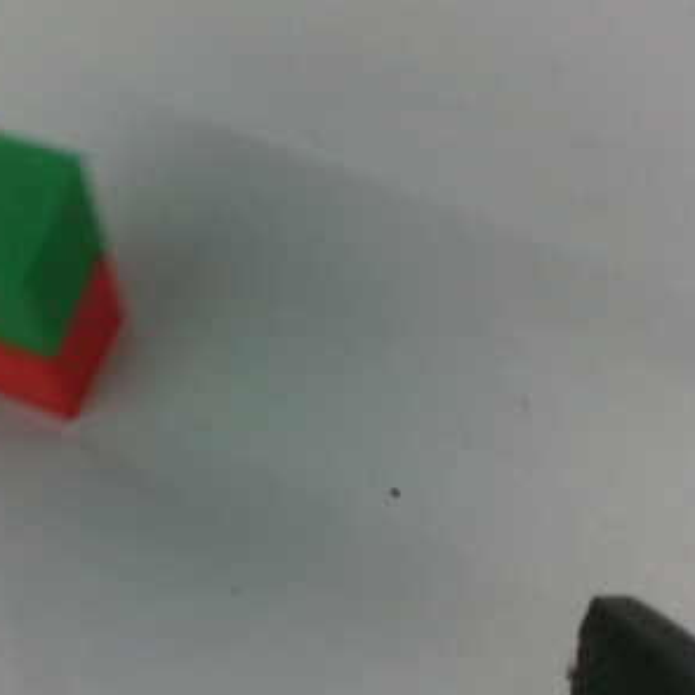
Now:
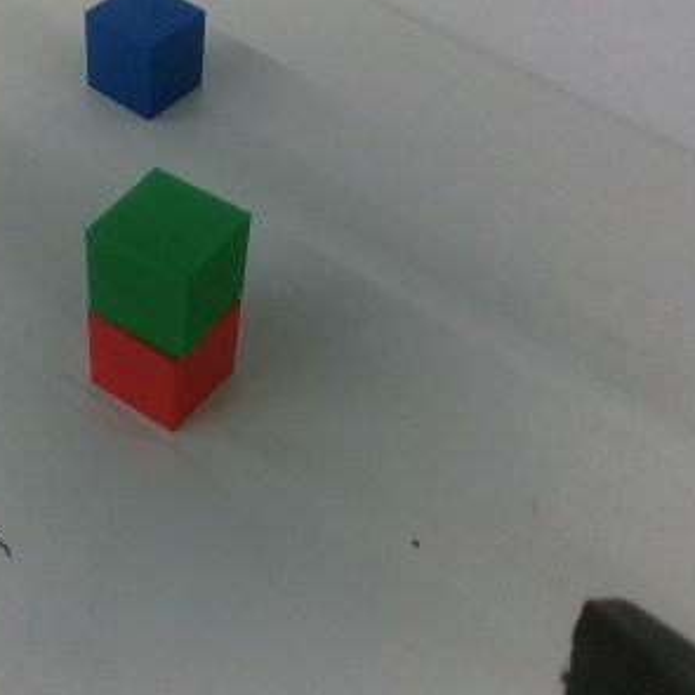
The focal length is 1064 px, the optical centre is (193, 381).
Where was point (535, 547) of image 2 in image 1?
[534, 456]
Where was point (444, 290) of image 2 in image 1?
[361, 138]
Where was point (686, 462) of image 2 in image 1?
[691, 295]
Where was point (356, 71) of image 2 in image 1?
out of view
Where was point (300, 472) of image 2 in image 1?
[236, 432]
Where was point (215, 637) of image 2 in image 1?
[180, 679]
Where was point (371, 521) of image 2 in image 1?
[333, 477]
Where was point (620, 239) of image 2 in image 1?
[561, 9]
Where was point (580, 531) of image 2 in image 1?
[583, 420]
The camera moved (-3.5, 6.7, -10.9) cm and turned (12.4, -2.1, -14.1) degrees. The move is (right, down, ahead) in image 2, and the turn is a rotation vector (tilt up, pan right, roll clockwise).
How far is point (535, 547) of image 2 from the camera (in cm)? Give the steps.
Match in image 1: (534, 456)
Lens distortion: small
Without the rotation = (534, 456) rotated by (-12.4, 2.1, 14.1) degrees = (535, 788)
Shift in y = 788 - 547 = 241 px
Pixels from centre = 788 - 381 = 407 px
Depth = (focal length * move down - pixels from centre * move ahead) / shift = (1064 * 6.7 - 407 * (-10.9)) / 241 = (7128.8 - (-4436.3)) / 241 = 11565.1 / 241 = 48.0 cm
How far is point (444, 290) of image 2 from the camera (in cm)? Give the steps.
Match in image 1: (361, 138)
Lens distortion: small
Without the rotation = (361, 138) rotated by (-12.4, 2.1, 14.1) degrees = (423, 421)
Shift in y = 421 - 290 = 131 px
Pixels from centre = 421 - 381 = 40 px
Depth = (focal length * move down - pixels from centre * move ahead) / shift = (1064 * 6.7 - 40 * (-10.9)) / 131 = (7128.8 - (-436)) / 131 = 7564.8 / 131 = 57.7 cm
